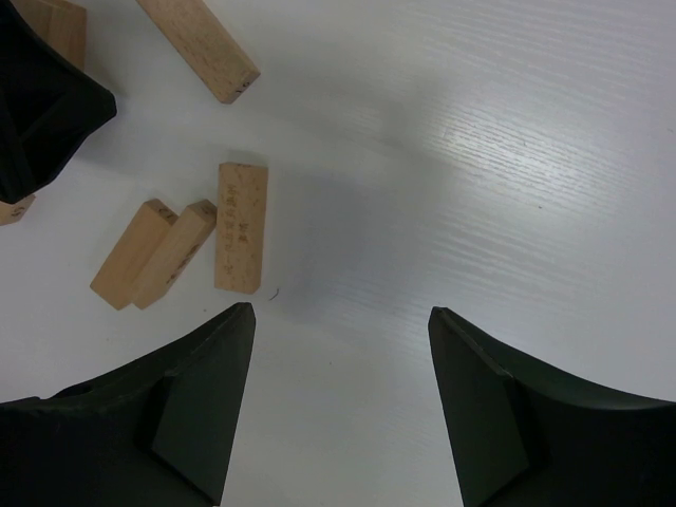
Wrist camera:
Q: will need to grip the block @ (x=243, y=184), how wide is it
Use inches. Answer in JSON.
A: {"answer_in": 1.1}
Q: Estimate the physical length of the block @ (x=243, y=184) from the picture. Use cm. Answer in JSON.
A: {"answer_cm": 7.4}
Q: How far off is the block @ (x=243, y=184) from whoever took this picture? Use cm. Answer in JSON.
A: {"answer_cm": 23.0}
